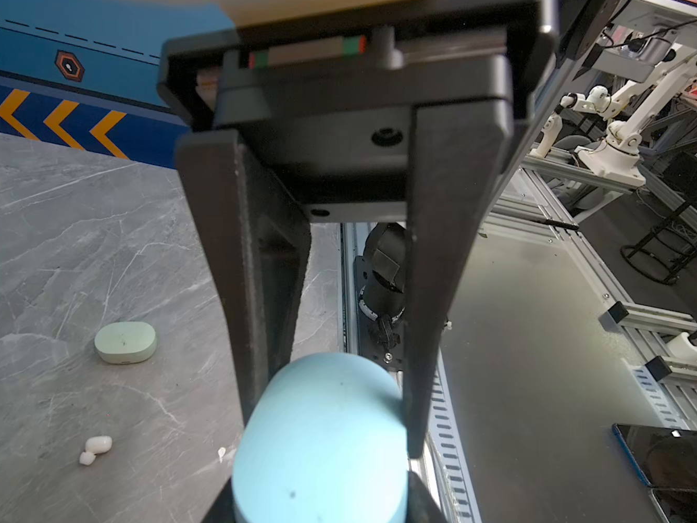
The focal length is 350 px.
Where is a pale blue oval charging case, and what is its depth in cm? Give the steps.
Pixel: (320, 475)
Edges: (232, 479), (407, 479)
Span in the image = 407 - 232 = 175 px
Real span ≈ 3.9 cm
Depth = focal length · real span / span in the image = 350 · 3.9 / 175 = 7.8 cm
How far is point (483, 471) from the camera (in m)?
0.402
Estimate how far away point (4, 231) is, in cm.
47.6
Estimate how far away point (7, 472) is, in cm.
30.6
